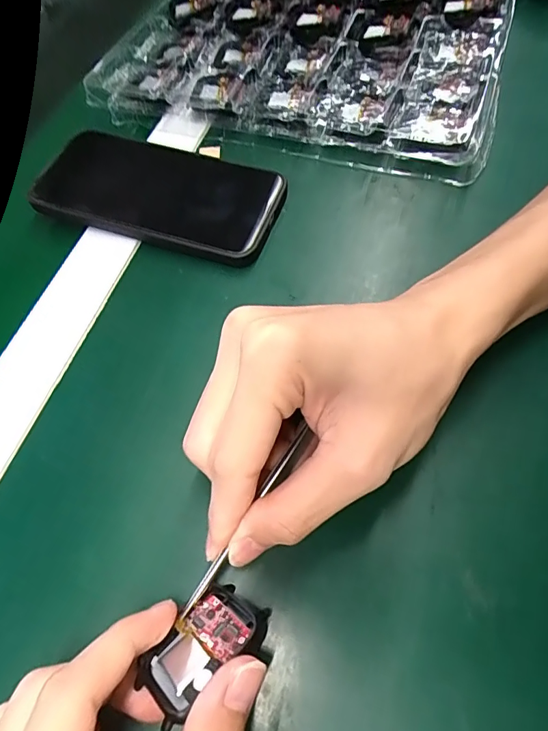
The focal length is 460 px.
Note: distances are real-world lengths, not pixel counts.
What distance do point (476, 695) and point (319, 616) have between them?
66mm

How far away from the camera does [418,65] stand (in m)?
0.348

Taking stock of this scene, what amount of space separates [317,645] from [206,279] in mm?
200

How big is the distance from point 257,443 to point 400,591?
0.320ft

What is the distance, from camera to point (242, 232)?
281 mm

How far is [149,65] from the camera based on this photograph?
368 mm

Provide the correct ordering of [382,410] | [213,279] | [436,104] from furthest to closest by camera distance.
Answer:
[436,104] > [213,279] > [382,410]

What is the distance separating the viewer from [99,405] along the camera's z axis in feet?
0.809

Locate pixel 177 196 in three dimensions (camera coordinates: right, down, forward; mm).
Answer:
(-62, -109, 294)

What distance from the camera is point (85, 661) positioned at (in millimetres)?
151

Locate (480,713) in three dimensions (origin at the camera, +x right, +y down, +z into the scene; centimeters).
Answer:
(8.0, 13.5, 17.7)

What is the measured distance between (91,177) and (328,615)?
302 millimetres

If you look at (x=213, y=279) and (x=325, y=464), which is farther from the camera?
(x=213, y=279)

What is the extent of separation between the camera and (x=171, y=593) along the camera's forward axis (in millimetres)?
202

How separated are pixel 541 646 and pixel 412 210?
246 millimetres

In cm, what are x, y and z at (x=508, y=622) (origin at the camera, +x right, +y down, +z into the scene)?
(9.8, 10.8, 19.2)

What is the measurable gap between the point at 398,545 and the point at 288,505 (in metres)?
0.067

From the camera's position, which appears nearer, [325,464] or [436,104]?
[325,464]

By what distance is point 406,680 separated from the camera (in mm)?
183

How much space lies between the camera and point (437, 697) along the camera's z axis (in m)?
0.180

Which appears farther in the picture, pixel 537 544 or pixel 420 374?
pixel 537 544

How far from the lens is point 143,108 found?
352mm

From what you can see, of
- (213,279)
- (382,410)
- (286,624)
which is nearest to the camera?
(382,410)
